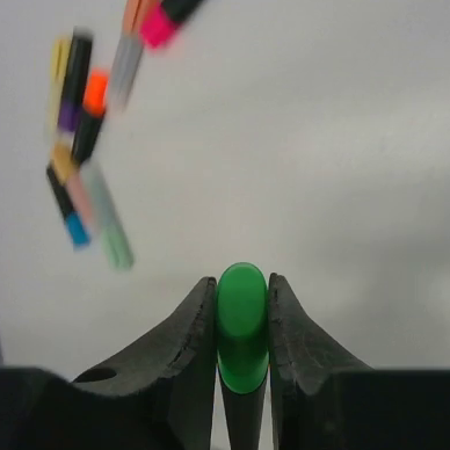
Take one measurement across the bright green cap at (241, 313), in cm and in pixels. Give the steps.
Real size ~ 4.1 cm
Edge pixels: (241, 263), (243, 393)
Size in pixels = sqrt((243 - 241)**2 + (393 - 263)**2) = 130 px
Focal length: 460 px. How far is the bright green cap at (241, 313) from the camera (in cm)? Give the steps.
Depth = focal length * real size / size in pixels = 460 * 4.1 / 130 = 14.5 cm
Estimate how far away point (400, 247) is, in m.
0.282
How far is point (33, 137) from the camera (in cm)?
54.8
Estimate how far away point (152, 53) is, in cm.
39.4
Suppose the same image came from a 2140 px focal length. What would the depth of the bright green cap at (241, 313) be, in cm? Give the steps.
Depth = focal length * real size / size in pixels = 2140 * 4.1 / 130 = 67.5 cm
